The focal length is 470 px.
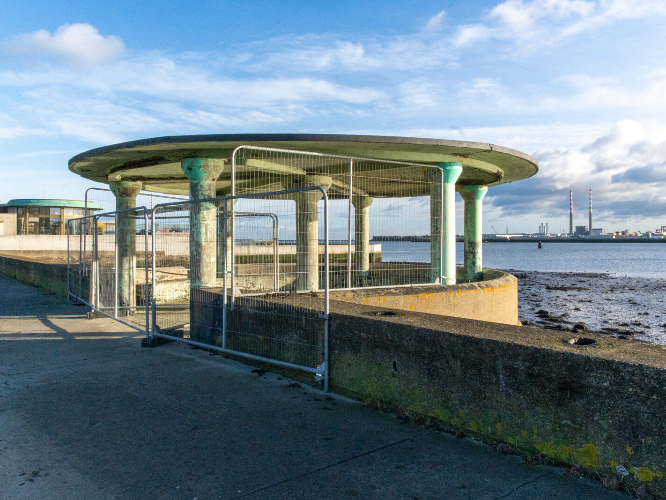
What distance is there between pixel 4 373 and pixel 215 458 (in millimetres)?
4294

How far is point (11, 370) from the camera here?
650 cm

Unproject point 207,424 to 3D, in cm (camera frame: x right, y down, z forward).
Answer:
(-120, 167, 452)

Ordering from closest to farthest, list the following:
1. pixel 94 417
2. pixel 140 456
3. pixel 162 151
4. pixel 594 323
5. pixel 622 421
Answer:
1. pixel 622 421
2. pixel 140 456
3. pixel 94 417
4. pixel 162 151
5. pixel 594 323

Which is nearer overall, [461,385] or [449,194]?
[461,385]

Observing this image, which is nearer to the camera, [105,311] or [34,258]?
[105,311]

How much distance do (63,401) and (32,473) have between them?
1.77 metres

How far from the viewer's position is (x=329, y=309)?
5559 mm

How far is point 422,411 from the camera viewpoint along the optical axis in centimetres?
439

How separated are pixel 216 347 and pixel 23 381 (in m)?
2.43

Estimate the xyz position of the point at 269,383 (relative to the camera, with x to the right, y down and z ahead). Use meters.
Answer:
(-0.79, 1.66, 5.87)

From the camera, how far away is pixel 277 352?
6137 mm

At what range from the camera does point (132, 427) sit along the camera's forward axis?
447 cm

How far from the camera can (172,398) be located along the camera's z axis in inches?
210

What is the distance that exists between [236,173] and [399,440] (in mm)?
9499

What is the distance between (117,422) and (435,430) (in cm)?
303

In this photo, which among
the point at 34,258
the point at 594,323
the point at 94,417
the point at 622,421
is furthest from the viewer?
the point at 34,258

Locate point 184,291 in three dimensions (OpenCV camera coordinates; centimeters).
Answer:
(-405, 113, 1295)

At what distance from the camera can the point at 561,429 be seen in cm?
341

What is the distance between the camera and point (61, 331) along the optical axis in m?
9.32

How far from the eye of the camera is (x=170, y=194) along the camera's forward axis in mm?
18047

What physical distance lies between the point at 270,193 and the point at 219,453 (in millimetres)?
3362

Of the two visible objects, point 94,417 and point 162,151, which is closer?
point 94,417
